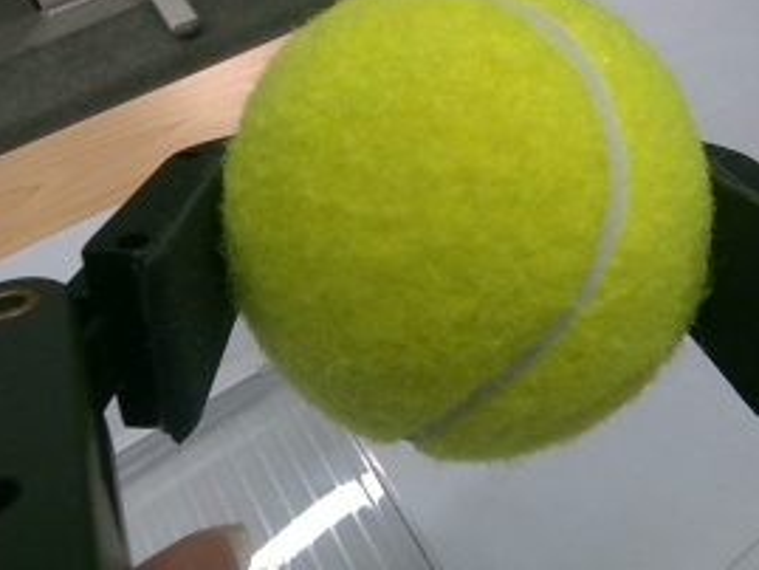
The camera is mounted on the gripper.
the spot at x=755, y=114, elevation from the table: 0.0 cm
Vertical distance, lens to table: 26.0 cm
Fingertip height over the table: 17.4 cm
